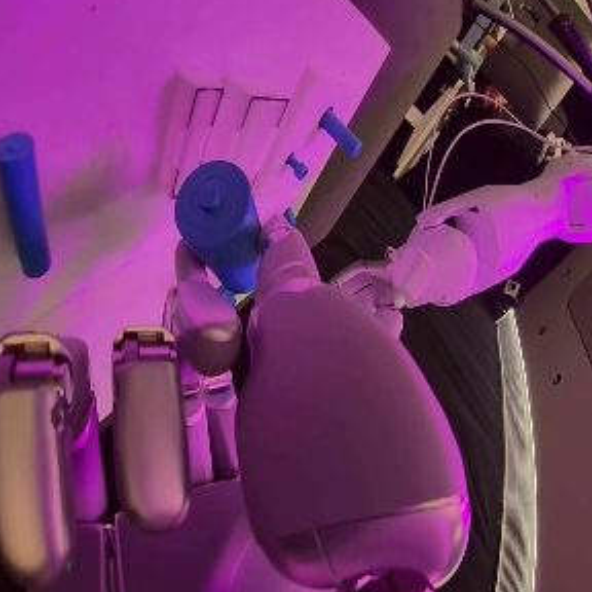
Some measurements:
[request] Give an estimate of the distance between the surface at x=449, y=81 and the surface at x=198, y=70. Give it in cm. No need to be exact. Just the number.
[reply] 168
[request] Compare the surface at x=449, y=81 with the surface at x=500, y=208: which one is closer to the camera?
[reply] surface at x=500, y=208
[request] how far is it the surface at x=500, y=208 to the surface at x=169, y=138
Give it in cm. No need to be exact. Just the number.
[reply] 41
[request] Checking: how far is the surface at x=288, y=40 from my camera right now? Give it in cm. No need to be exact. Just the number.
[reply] 15
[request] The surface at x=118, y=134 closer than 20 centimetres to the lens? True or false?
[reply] true
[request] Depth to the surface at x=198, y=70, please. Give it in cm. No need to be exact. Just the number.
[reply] 11
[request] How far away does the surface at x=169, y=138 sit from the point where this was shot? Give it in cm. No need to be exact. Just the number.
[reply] 12
